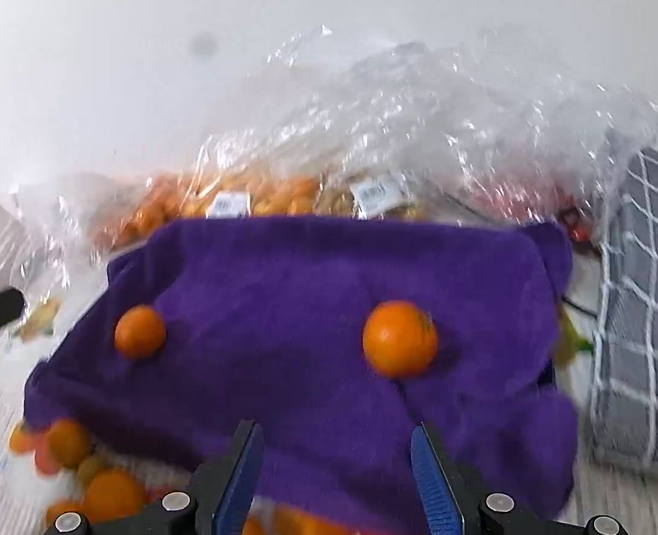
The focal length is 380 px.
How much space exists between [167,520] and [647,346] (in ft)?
0.88

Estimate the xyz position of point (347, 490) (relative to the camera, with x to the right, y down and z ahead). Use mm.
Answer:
(7, 90, 133)

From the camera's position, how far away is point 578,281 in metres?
0.26

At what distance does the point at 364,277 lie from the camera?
0.29 metres

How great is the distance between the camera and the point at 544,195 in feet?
0.89

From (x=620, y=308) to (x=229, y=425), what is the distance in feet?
0.85

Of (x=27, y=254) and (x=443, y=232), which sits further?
(x=27, y=254)

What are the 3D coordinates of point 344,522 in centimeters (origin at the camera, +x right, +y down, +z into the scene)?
(0.7, 11.4, 14.1)

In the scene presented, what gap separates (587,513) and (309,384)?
176 millimetres

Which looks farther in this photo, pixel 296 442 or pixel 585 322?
pixel 585 322

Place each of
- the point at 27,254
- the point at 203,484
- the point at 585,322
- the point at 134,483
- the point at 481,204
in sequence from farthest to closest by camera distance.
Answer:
the point at 27,254
the point at 481,204
the point at 585,322
the point at 134,483
the point at 203,484

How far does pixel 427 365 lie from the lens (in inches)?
7.67

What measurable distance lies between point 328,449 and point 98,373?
0.19 meters

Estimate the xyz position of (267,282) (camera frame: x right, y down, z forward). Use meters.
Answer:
(-0.050, 0.011, 0.305)

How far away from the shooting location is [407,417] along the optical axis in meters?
0.18

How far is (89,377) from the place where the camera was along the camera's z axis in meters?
0.23

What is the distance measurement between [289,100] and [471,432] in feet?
1.21

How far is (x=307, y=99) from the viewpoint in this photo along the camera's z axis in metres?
0.39

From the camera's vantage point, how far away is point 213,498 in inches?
2.74

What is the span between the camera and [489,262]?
25.8 cm

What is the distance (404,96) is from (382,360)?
0.27 metres

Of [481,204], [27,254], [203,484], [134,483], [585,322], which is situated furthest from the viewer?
[27,254]

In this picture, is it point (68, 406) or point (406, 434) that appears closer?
point (406, 434)
